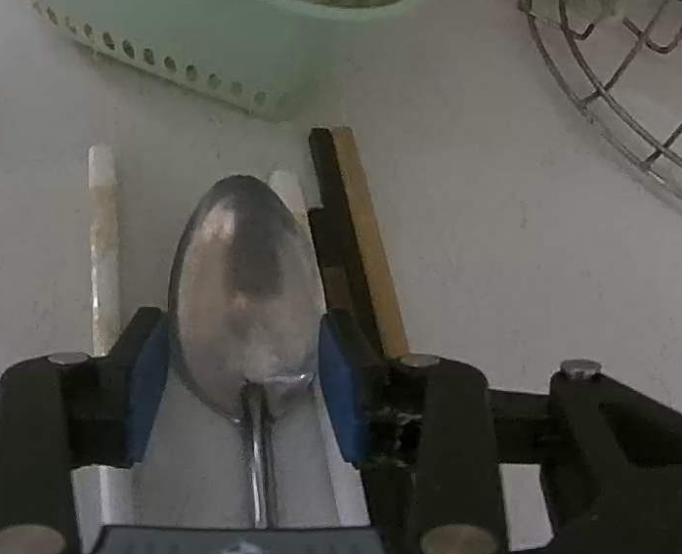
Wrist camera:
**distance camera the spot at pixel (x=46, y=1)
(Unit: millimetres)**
around 194 mm

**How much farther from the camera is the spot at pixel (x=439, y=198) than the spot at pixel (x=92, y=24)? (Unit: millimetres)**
around 34 mm

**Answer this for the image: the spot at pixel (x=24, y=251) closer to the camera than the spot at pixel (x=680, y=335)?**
yes

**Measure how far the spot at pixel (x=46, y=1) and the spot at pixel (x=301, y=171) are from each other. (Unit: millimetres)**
around 93 mm

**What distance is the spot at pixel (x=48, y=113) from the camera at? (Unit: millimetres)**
around 202 mm

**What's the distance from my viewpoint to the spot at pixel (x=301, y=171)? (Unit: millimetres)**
around 218 mm

